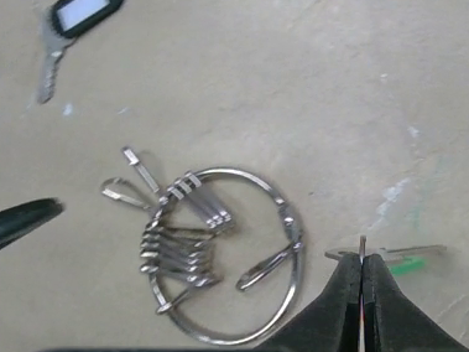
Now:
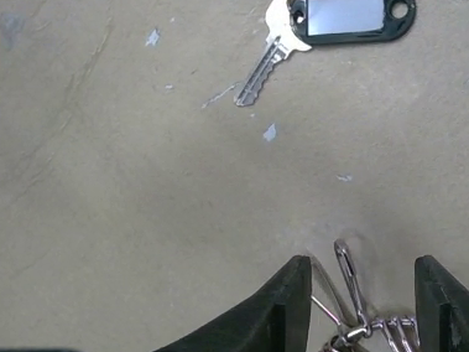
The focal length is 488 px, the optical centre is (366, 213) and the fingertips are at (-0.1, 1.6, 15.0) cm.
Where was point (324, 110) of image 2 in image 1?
[95, 74]
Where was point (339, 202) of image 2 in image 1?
[125, 128]
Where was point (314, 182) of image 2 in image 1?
[105, 124]
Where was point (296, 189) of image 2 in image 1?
[96, 136]
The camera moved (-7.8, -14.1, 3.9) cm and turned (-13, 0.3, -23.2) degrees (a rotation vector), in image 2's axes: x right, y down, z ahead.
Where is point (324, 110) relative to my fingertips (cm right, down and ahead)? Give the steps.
In image 1: (95, 74)
Lens distortion: small
With the camera's turn undone = (95, 74) rotated by (13, -0.3, 23.2) degrees = (168, -168)
Disparity in y = -168 - 110 = -278 px
Pixels from centre = -168 - 213 = -381 px
Depth = (focal length * move down - pixels from centre * move ahead) / disparity = (488 * (-14.1) - (-381) * 3.9) / (-278) = (-6880.8 - (-1485.9)) / (-278) = -5394.9 / (-278) = 19.4 cm
Right of the camera = (x - centre x) * depth / focal length = (324 - 366) * 19.4 / 488 = -1.7 cm
Down from the camera = (y - centre y) * depth / focal length = (110 - 213) * 19.4 / 488 = -4.1 cm
Offset = (right, down, depth) - fingertips = (-1.7, -4.1, 19.4) - (-0.1, 1.6, 15.0) = (-1.6, -5.7, 4.4) cm
Between the fingers? no
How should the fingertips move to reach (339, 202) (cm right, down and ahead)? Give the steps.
In image 1: (125, 128)
Lens distortion: small
With the camera's turn undone = (125, 128) rotated by (13, -0.3, 23.2) degrees = (181, -91)
Disparity in y = -91 - 202 = -293 px
Pixels from centre = -91 - 213 = -304 px
Depth = (focal length * move down - pixels from centre * move ahead) / disparity = (488 * (-14.1) - (-304) * 3.9) / (-293) = (-6880.8 - (-1185.6)) / (-293) = -5695.2 / (-293) = 19.4 cm
Right of the camera = (x - centre x) * depth / focal length = (339 - 366) * 19.4 / 488 = -1.1 cm
Down from the camera = (y - centre y) * depth / focal length = (202 - 213) * 19.4 / 488 = -0.4 cm
Offset = (right, down, depth) - fingertips = (-1.1, -0.4, 19.4) - (-0.1, 1.6, 15.0) = (-1.0, -2.0, 4.4) cm
Between the fingers? no
